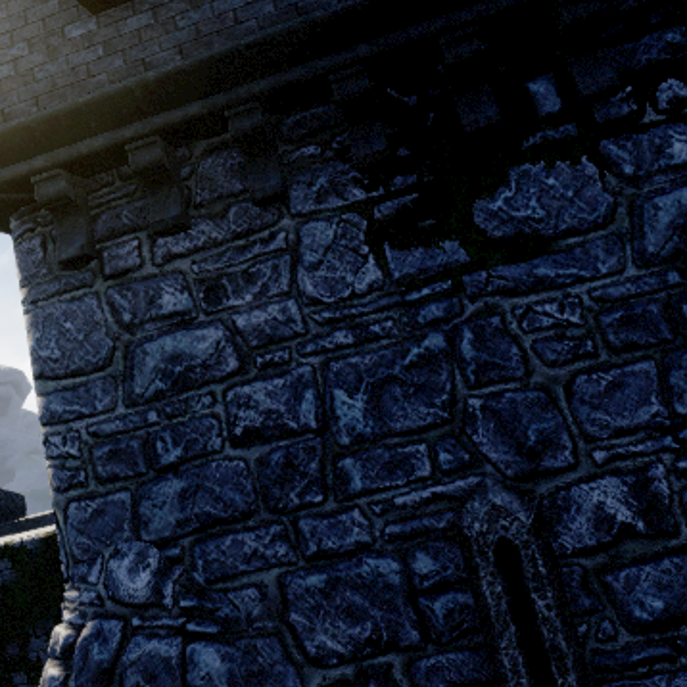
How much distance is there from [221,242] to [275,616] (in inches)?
130

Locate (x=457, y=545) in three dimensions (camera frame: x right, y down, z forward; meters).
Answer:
(0.94, 1.62, 5.16)

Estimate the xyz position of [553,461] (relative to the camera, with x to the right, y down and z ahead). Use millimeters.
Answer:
(1701, 926, 5012)

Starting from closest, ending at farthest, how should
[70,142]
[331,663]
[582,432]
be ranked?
1. [582,432]
2. [331,663]
3. [70,142]

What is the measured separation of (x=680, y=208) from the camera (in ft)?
15.9

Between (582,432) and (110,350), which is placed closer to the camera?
(582,432)

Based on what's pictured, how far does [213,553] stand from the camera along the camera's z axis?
18.4ft

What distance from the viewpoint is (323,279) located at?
18.0ft

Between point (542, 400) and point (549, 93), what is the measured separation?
2644mm

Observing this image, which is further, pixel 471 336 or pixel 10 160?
pixel 10 160

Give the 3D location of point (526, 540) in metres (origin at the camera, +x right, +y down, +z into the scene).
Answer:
(1.44, 1.51, 4.94)

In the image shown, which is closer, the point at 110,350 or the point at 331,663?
the point at 331,663

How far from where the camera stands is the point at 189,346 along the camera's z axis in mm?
5760

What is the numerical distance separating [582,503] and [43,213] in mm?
5680

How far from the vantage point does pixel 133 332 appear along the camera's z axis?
5.89 metres

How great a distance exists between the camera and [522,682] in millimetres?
4911

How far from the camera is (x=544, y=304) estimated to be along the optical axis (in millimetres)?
5067

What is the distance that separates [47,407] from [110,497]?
1108 millimetres

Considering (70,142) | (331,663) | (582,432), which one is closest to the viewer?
(582,432)

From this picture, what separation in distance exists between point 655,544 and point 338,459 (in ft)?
8.43

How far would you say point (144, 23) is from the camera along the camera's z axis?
5.47 m

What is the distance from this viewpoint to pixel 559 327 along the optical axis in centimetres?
504

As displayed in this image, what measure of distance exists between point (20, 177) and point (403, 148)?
364 centimetres
